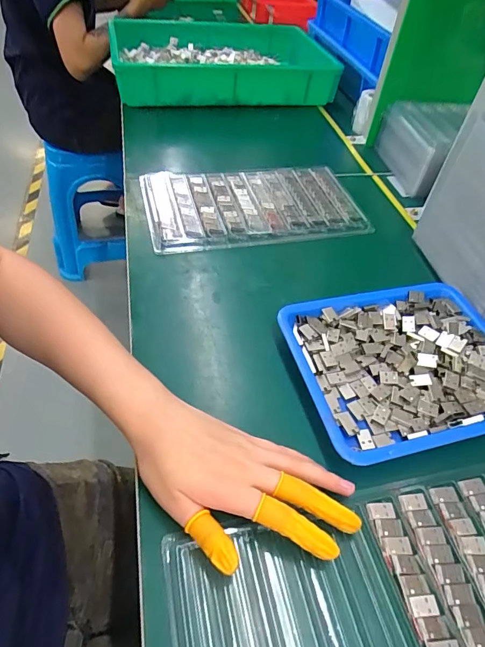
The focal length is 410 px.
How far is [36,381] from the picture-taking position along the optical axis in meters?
1.299

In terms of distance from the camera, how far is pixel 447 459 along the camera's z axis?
0.349 m

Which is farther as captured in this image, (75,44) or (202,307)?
(75,44)

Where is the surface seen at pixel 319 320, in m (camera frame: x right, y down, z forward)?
(0.079, -0.004, 0.425)

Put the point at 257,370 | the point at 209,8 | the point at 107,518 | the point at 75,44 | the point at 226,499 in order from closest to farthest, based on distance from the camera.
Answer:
the point at 226,499 < the point at 257,370 < the point at 107,518 < the point at 75,44 < the point at 209,8

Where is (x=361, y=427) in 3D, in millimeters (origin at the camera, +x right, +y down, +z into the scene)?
(104, 91, 363)

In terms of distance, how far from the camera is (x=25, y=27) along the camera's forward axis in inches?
42.15

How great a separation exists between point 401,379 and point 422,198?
1.151ft

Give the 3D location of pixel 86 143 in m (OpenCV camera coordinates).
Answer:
(-0.489, -0.565, 1.303)

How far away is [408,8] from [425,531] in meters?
0.722

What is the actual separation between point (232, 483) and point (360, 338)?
205mm

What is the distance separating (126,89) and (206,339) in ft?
1.955

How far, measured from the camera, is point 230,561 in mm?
262

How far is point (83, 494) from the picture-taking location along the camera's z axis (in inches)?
17.95

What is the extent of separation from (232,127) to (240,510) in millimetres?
735

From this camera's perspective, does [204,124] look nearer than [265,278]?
No

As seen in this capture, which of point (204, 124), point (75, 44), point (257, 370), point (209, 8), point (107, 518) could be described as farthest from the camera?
point (209, 8)

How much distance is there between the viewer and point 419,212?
23.42 inches

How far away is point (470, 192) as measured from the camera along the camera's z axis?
0.519 m

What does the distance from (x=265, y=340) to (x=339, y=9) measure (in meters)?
0.819

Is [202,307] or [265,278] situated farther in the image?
[265,278]

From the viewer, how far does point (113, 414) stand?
317 millimetres

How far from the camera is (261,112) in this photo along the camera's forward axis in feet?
2.675
